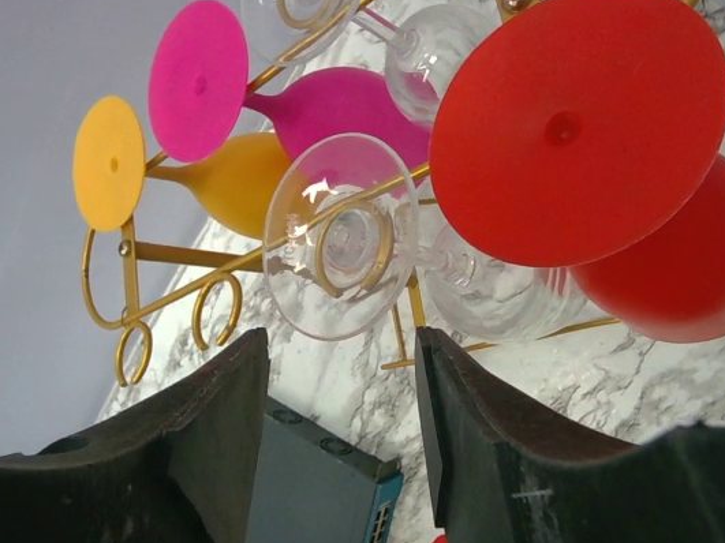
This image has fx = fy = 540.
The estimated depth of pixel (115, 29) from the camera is 54.1 cm.
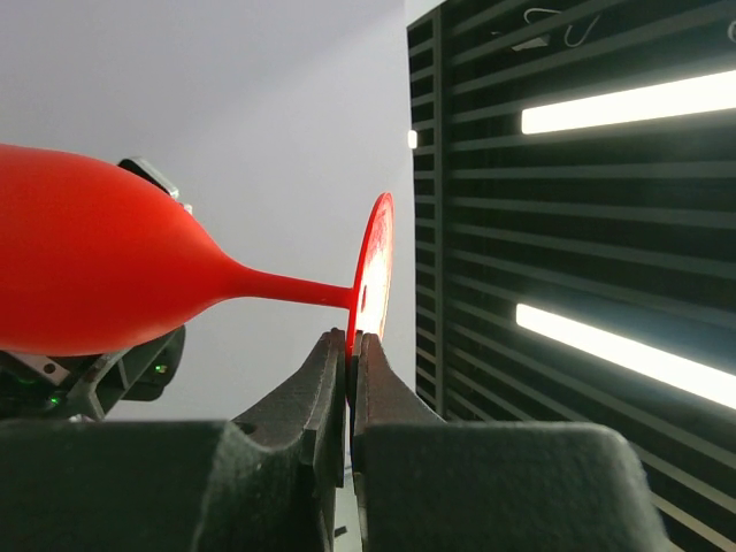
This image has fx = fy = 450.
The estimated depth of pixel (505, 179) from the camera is 228.0 cm.
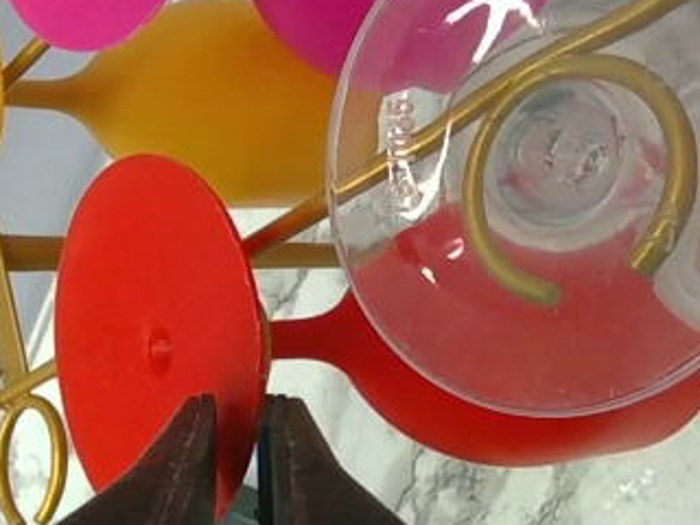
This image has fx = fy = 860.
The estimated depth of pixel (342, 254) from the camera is 13.2 cm.
